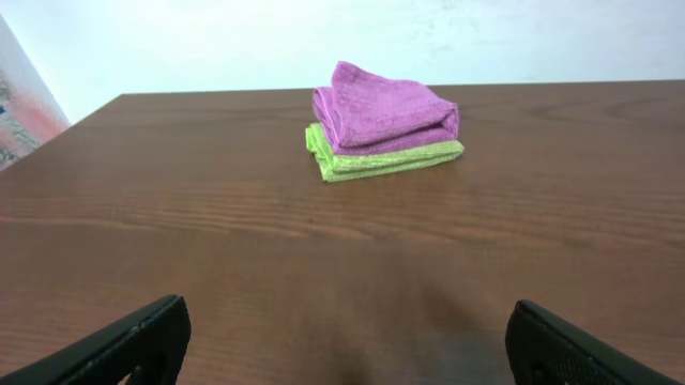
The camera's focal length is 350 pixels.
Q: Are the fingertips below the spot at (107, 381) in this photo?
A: no
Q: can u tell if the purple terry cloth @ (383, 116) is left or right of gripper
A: right
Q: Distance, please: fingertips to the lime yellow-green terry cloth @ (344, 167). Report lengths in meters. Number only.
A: 0.282
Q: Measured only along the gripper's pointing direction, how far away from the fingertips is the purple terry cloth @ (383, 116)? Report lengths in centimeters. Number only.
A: 29.7
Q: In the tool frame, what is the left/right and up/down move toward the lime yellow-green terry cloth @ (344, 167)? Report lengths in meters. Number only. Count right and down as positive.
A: [-0.001, 0.066]
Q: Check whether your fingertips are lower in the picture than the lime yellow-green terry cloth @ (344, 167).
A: yes
